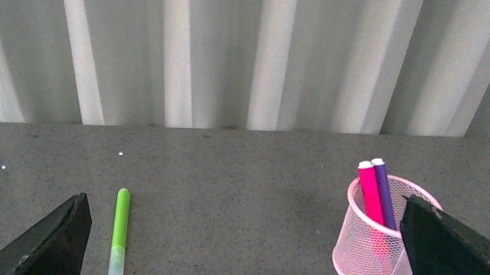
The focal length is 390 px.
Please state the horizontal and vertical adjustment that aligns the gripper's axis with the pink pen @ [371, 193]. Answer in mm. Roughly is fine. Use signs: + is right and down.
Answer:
(153, 174)
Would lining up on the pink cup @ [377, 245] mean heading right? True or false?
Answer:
True.
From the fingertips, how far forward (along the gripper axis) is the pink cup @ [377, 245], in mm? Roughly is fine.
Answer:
182
